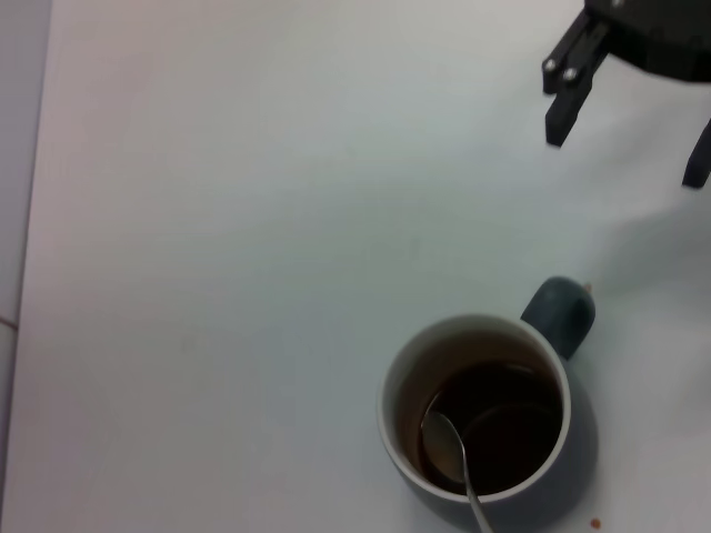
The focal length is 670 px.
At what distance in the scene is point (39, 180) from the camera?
0.56 metres

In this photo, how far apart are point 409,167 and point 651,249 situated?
154 millimetres

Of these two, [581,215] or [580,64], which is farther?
[581,215]

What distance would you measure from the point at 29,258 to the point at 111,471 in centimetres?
19.9

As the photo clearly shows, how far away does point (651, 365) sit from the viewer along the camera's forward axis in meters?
0.34

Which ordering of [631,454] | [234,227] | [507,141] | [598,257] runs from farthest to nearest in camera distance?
[234,227]
[507,141]
[598,257]
[631,454]

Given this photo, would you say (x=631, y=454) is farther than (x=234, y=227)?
No

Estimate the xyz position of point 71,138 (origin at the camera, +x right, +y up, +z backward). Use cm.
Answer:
(-23.2, 11.1, -57.4)

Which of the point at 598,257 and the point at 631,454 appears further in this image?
the point at 598,257

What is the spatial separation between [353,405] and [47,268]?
280 mm

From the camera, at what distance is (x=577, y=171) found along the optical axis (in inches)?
15.54

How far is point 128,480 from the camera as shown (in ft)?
1.36

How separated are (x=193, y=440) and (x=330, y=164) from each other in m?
0.20

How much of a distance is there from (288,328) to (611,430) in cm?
19.2

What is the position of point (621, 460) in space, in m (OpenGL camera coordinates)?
(0.129, -0.090, -0.322)

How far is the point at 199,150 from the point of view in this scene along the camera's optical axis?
1.687 feet

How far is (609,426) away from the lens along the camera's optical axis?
0.33 metres

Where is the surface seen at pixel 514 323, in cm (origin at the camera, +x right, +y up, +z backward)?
(6.7, -2.2, -27.4)

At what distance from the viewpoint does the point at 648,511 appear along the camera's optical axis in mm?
309

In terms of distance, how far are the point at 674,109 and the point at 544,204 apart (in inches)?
3.56

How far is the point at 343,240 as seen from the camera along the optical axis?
43.2 cm

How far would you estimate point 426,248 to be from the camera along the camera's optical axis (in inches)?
16.09

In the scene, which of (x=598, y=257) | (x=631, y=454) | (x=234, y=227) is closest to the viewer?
(x=631, y=454)
